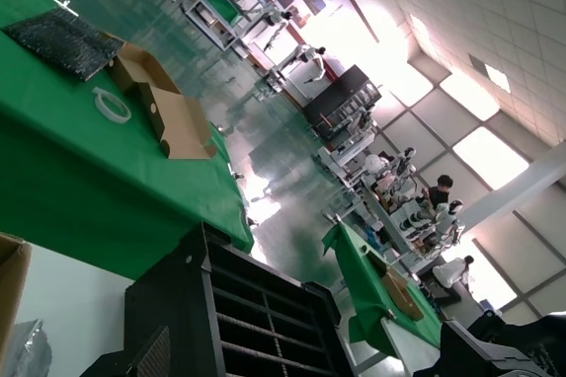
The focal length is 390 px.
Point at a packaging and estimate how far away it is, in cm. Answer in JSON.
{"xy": [3, 254], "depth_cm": 29.0}
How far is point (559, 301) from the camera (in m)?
6.54
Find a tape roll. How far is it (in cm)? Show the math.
Position in the image: (104, 96)
Opposite edges: (94, 89), (126, 121)
Span in pixels = sqrt((126 - 94)^2 + (121 - 89)^2) = 45 px
Physical span: about 10.3 cm
Distance from the camera = focal length * physical span / span in pixels = 390 * 10.3 / 45 = 89.3 cm
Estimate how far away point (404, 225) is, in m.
4.21
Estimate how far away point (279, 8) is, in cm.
756.6
